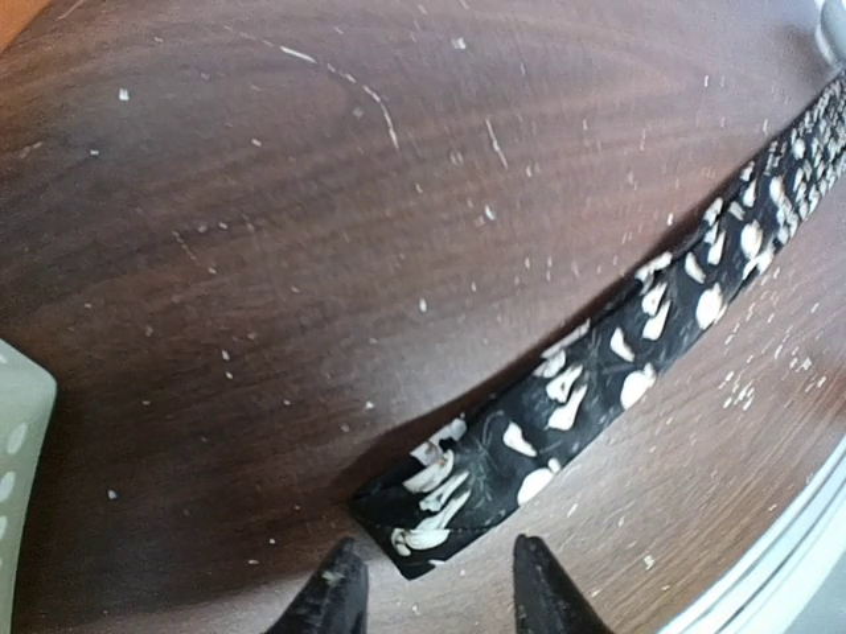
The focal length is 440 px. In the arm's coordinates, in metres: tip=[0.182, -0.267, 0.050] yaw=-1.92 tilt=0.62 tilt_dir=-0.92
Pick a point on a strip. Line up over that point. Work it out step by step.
Strip: at (600, 370)
Spot straight below the gripper: (406, 518)
Error right in the picture ≈ 0.070 m
Error up in the picture ≈ 0.041 m
Picture right, in the arm's axes = (cos(yaw), sin(yaw)) = (cos(-1.92), sin(-1.92)) = (-0.342, -0.940)
Picture up, in the arm's axes = (-sin(yaw), cos(yaw)) = (0.940, -0.342)
Move = error right · picture right + error up · picture up = 0.070 · (-0.342, -0.940) + 0.041 · (0.940, -0.342) = (0.015, -0.080) m
Target = tip + move = (0.182, -0.267) + (0.015, -0.080) = (0.197, -0.347) m
Length of the move = √(0.015² + (-0.080)²) = 0.081 m
Lined up before moving (within 0.02 m)? 0.081 ≥ 0.02, so no
